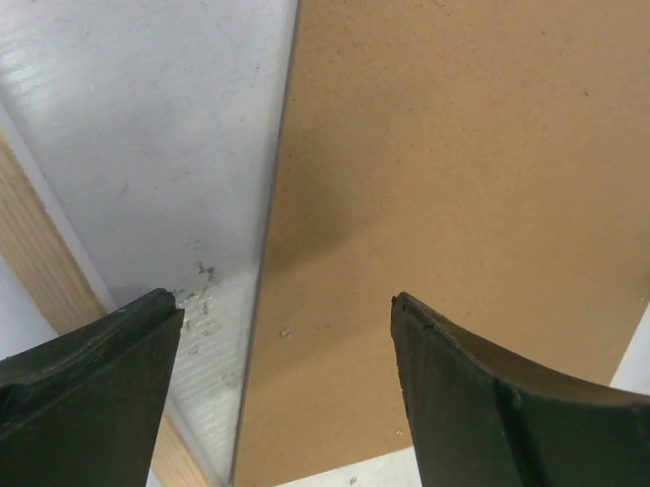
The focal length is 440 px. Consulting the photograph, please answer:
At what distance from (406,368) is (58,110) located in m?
0.12

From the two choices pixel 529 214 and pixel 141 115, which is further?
pixel 529 214

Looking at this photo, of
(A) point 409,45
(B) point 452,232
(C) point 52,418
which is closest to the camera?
(C) point 52,418

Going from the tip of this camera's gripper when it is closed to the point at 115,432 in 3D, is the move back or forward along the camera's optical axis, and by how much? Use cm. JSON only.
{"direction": "back", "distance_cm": 5.3}

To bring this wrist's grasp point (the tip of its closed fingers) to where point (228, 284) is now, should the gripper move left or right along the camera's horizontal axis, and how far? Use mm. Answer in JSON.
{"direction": "left", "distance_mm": 21}

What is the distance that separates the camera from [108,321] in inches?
4.18

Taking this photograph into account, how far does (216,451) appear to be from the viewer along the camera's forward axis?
0.625 ft

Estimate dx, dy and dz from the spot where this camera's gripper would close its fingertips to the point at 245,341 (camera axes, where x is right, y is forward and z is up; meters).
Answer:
(-0.017, 0.026, -0.021)

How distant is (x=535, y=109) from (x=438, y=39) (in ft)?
0.22

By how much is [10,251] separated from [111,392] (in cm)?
6.1

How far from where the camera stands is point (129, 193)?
0.13 m

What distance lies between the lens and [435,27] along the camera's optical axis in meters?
0.16

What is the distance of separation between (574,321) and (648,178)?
0.10 metres

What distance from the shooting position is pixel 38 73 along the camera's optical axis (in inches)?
4.31

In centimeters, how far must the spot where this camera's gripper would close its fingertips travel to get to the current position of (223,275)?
2.6

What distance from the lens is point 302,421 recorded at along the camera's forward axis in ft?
0.69

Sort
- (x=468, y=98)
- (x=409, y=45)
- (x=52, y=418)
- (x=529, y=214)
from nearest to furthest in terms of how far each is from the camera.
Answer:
(x=52, y=418)
(x=409, y=45)
(x=468, y=98)
(x=529, y=214)

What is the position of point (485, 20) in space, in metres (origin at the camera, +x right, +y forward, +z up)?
(0.061, 0.170, 0.084)

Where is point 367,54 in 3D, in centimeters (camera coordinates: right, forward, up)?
(1.4, 15.2, 6.5)

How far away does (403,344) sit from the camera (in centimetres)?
13.1

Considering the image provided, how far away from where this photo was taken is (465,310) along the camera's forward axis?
23.6cm

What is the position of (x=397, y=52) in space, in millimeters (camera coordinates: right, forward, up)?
(25, 157, 68)

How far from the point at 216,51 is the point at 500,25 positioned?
0.11 m

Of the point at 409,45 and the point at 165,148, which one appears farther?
the point at 409,45

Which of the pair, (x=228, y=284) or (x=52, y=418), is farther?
(x=228, y=284)

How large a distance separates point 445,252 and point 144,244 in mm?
135

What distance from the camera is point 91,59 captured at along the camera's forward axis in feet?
0.38
